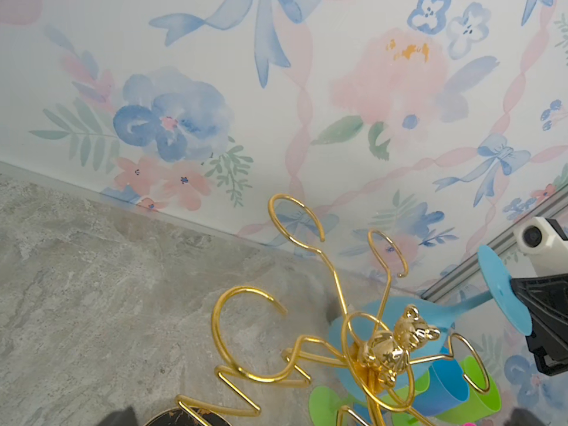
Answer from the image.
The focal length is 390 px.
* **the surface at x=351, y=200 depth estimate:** 0.751 m.
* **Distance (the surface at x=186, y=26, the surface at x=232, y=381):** 0.421 m.
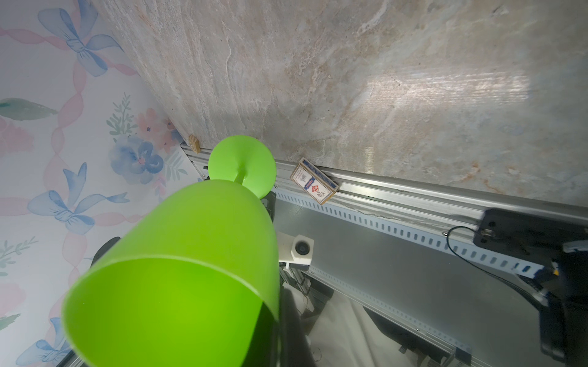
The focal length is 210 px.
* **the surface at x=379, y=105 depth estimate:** 0.261 m.
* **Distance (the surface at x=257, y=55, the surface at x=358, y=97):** 0.165 m.
